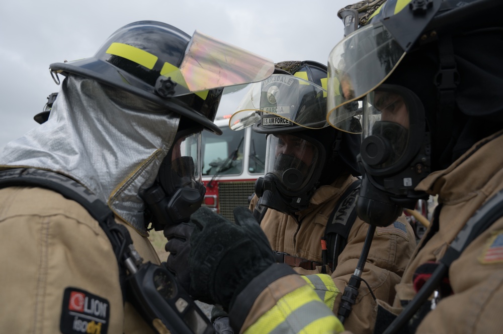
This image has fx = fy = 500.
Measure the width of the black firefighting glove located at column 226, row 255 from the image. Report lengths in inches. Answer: About 5.1in
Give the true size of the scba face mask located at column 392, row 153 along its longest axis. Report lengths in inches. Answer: About 10.1in
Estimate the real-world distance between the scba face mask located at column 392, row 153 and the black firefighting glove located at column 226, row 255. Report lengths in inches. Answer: About 14.0in
